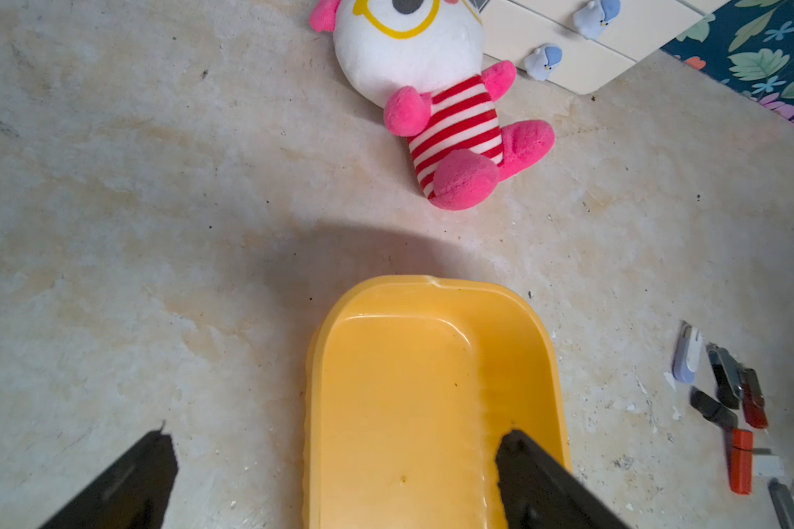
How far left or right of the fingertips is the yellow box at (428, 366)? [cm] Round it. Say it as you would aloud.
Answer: six centimetres right
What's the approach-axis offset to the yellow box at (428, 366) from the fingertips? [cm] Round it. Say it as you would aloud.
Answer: fourteen centimetres
